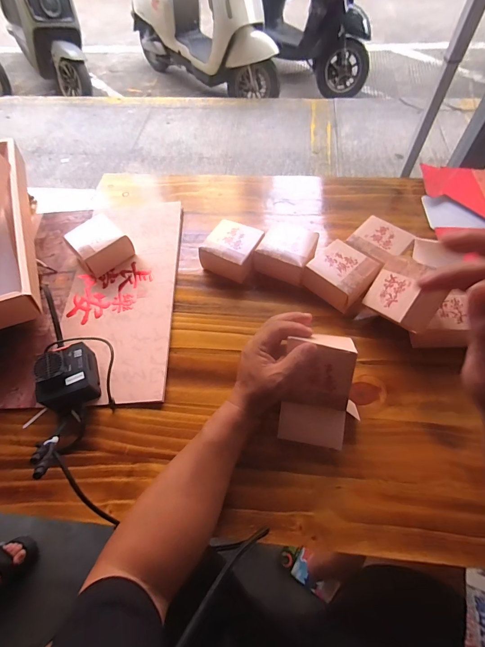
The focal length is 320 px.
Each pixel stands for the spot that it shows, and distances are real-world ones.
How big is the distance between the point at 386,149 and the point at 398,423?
2.287 m

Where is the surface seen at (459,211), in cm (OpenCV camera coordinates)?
(43.5, -22.5, 64.1)

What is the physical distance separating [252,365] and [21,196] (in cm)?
54.0

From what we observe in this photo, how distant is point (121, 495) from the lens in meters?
0.420

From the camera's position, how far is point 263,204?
0.685 meters

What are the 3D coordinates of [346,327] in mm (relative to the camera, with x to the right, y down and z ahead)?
(169, 7, 520)

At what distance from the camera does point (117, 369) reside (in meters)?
0.504

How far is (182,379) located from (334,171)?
200.3 cm

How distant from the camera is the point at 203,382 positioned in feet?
1.598

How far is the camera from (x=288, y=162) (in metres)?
2.113

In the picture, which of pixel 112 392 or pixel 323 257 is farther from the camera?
pixel 323 257

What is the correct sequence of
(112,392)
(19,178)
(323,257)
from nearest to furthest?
(112,392), (323,257), (19,178)

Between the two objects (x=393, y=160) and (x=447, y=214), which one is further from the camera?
(x=393, y=160)

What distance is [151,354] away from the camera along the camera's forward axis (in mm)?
508

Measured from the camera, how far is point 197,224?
666 millimetres

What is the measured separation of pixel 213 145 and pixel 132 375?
225.8 centimetres

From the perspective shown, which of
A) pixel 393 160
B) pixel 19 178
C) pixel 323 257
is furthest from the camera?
pixel 393 160

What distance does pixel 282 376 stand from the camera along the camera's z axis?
379 millimetres

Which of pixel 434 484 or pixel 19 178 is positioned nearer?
pixel 434 484

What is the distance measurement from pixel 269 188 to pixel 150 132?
2189 millimetres

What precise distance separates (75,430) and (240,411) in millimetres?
251

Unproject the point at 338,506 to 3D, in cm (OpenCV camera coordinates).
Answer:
(12.0, 22.8, 39.7)

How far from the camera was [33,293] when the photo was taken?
19.05 inches
